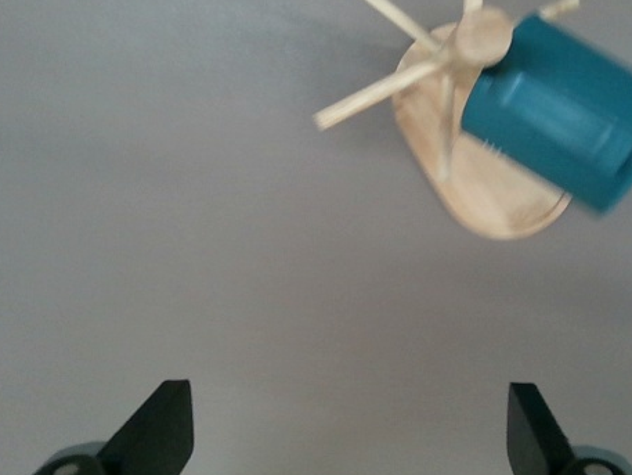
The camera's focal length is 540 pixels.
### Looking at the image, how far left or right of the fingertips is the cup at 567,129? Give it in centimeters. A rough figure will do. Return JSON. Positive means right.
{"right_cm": 10}

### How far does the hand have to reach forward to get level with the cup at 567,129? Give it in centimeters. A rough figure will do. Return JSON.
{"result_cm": 10}

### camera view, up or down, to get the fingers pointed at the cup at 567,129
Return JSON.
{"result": "up"}

